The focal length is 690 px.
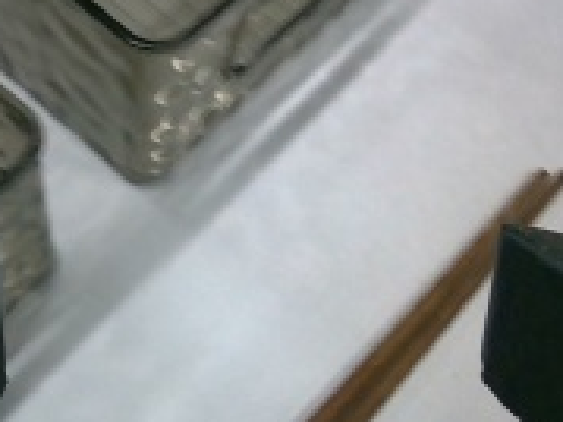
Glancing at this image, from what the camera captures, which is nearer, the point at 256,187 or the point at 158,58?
the point at 158,58

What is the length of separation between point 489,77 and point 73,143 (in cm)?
16.5

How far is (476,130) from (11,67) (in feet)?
0.57

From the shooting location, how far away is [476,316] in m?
0.24

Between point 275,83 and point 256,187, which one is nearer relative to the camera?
point 256,187

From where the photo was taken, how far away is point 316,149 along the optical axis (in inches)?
9.95

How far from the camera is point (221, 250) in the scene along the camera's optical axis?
0.750 feet

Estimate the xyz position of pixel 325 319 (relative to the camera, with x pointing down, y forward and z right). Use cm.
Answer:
(3.5, 22.6, 1.3)

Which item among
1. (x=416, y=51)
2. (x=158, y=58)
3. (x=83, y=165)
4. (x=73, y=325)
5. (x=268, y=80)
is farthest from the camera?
(x=416, y=51)

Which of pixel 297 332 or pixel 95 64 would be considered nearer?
pixel 95 64

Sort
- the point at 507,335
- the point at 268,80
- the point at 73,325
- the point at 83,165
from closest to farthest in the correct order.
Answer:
the point at 507,335 → the point at 73,325 → the point at 83,165 → the point at 268,80

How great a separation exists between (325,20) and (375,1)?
1.26 inches

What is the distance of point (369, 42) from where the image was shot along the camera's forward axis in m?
0.28

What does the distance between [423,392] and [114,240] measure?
11.0cm

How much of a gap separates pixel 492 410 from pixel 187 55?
0.482ft

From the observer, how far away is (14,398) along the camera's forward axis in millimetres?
194

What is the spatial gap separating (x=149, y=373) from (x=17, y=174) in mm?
87

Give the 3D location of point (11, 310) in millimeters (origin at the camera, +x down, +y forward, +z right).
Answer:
(31, 204, -84)

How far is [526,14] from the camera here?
0.993ft

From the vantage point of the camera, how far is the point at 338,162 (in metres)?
0.25

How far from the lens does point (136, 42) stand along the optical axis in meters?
0.16

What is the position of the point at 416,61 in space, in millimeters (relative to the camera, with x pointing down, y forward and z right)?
(-59, 280, 52)

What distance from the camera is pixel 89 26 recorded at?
0.17 metres
